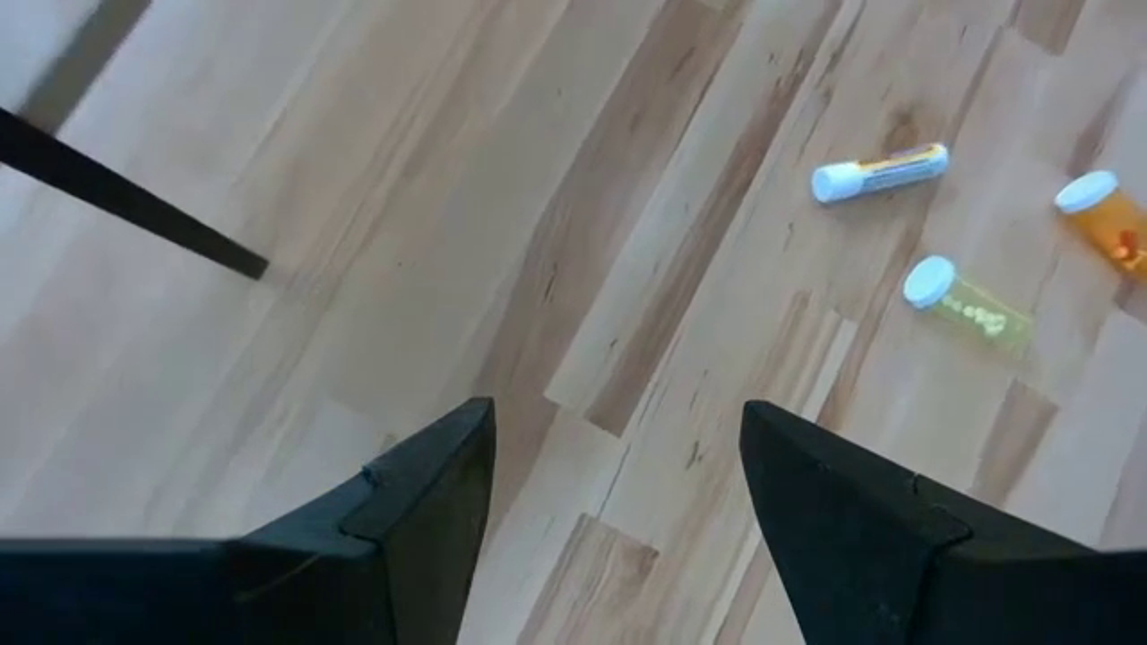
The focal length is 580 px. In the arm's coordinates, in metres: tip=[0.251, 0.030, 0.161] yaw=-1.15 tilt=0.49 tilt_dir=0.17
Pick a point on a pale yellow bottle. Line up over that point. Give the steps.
Pale yellow bottle: pixel (941, 294)
Where the gripper would land: (551, 411)
Offset right in the picture ~ 0.203 m
Offset up in the picture ~ 0.058 m
Picture right, in the arm's axes = (cos(yaw), sin(yaw)) = (cos(-1.15), sin(-1.15)) = (0.408, -0.913)
Picture up, in the arm's axes = (-sin(yaw), cos(yaw)) = (0.913, 0.408)
Move = offset right * picture right + offset up * picture up = 0.203 * (0.408, -0.913) + 0.058 * (0.913, 0.408) = (0.136, -0.162) m
New position = tip + move = (0.251, 0.030) + (0.136, -0.162) = (0.387, -0.132) m
Distance to move = sqrt(0.136**2 + (-0.162)**2) = 0.212 m
Lined up to begin with (within 0.02 m)? 0.212 >= 0.02, so no
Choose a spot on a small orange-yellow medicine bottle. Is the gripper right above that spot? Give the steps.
Small orange-yellow medicine bottle: pixel (1104, 214)
Where the gripper would land: (551, 411)
Offset right in the picture ~ 0.306 m
Offset up in the picture ~ 0.106 m
Picture right, in the arm's axes = (cos(yaw), sin(yaw)) = (cos(-1.15), sin(-1.15)) = (0.408, -0.913)
Picture up, in the arm's axes = (-sin(yaw), cos(yaw)) = (0.913, 0.408)
Move = offset right * picture right + offset up * picture up = 0.306 * (0.408, -0.913) + 0.106 * (0.913, 0.408) = (0.222, -0.236) m
New position = tip + move = (0.251, 0.030) + (0.222, -0.236) = (0.473, -0.206) m
Distance to move = sqrt(0.222**2 + (-0.236)**2) = 0.324 m
Lined up (within 0.02 m)? 0.324 >= 0.02, so no
